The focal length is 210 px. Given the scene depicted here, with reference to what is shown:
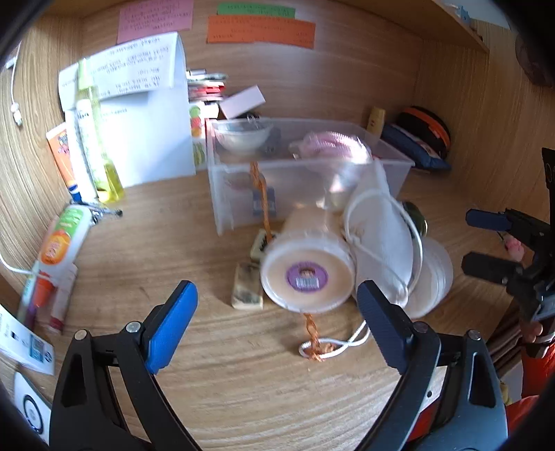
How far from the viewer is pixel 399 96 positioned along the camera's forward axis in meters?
0.42

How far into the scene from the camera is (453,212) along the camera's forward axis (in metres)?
0.29

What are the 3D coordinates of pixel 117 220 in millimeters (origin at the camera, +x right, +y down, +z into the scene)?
(-206, -6, 220)

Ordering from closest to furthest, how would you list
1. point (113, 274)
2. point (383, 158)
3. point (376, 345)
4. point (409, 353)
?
point (409, 353) → point (376, 345) → point (113, 274) → point (383, 158)

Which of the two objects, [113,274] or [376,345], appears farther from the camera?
[113,274]

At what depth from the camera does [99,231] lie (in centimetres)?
20.1

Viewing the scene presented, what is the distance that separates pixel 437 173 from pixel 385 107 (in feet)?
0.72

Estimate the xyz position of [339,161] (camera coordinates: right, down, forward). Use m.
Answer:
(0.061, -0.064, 0.200)

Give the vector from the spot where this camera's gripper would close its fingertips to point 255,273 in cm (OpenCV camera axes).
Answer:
(-1.8, 0.5, 4.2)

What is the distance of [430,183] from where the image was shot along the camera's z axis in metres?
0.37

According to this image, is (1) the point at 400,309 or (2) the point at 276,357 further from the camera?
(2) the point at 276,357

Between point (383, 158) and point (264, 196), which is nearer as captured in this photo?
point (264, 196)

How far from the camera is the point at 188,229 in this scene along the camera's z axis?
21.9 centimetres

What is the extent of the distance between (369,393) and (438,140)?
48.9 cm

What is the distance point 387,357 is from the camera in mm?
65

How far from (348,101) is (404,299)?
462 millimetres

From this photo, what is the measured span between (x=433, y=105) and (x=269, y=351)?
61.4cm

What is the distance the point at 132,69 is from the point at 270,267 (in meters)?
0.26

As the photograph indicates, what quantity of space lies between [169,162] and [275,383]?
0.31 meters

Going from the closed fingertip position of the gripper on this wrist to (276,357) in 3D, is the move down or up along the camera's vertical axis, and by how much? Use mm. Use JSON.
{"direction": "down", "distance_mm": 60}

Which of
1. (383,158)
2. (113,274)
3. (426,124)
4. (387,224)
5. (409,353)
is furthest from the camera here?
(426,124)

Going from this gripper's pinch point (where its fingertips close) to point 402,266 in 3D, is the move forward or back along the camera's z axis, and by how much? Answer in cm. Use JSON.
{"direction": "back", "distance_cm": 2.0}

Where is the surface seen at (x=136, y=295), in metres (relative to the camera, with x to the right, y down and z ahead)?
(-0.126, 0.063, 0.153)

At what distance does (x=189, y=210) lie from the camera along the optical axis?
0.800ft

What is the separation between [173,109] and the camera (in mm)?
232

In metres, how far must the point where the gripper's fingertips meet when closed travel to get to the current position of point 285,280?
0.01

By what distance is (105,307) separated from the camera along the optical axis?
13.7cm
